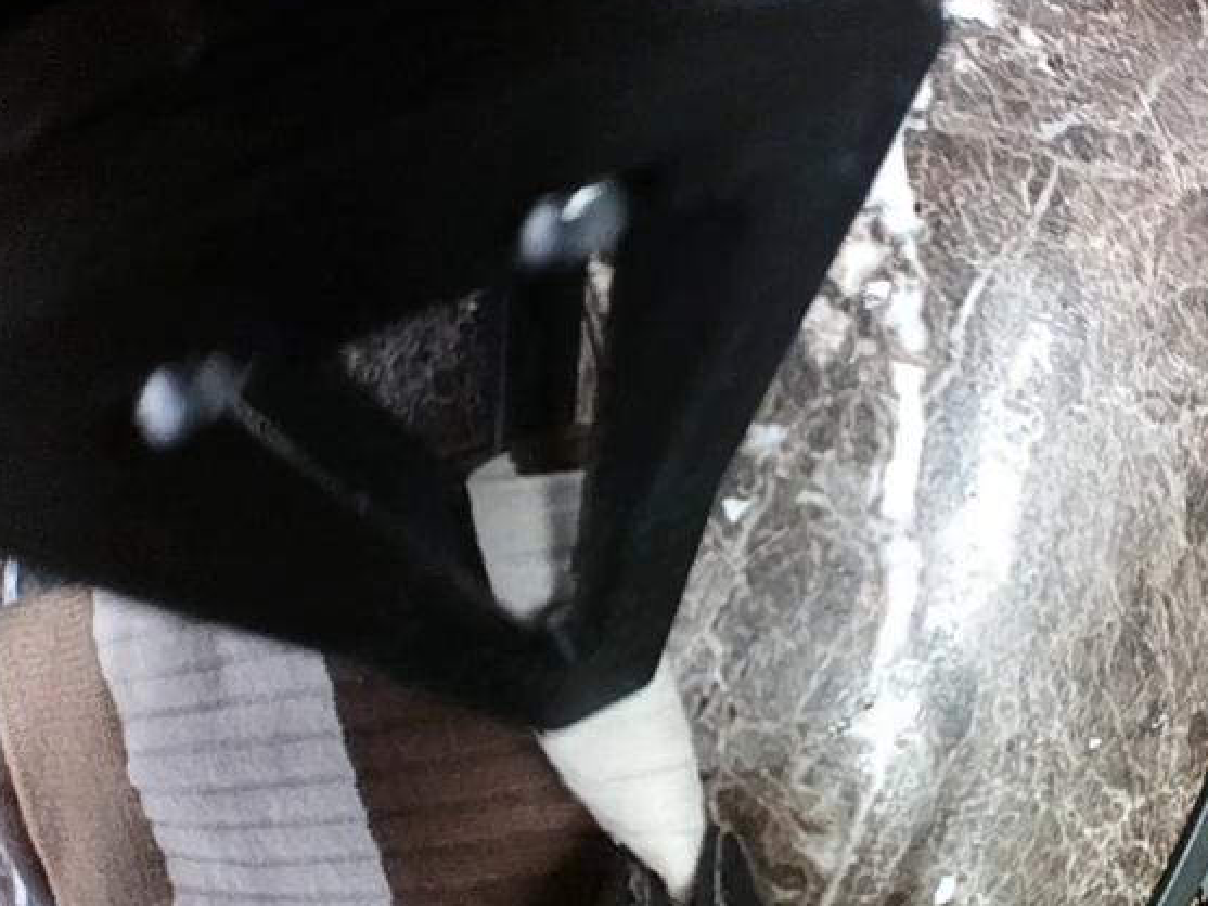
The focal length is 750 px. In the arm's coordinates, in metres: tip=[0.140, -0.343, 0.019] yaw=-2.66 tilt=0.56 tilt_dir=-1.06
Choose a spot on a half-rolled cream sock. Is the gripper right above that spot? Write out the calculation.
Half-rolled cream sock: at (630, 764)
Where the gripper would land: (683, 819)
Offset right in the picture ≈ -0.006 m
Offset up in the picture ≈ 0.014 m
Picture right, in the arm's axes = (cos(yaw), sin(yaw)) = (cos(-2.66), sin(-2.66)) = (-0.886, -0.463)
Picture up, in the arm's axes = (-sin(yaw), cos(yaw)) = (0.463, -0.886)
Move = offset right × picture right + offset up × picture up = -0.006 × (-0.886, -0.463) + 0.014 × (0.463, -0.886) = (0.012, -0.010) m
Goal = tip + move = (0.140, -0.343) + (0.012, -0.010) = (0.152, -0.353) m
Distance to move = √(0.012² + (-0.010)²) = 0.016 m
Lined up (within 0.02 m)? 0.016 < 0.02, so yes
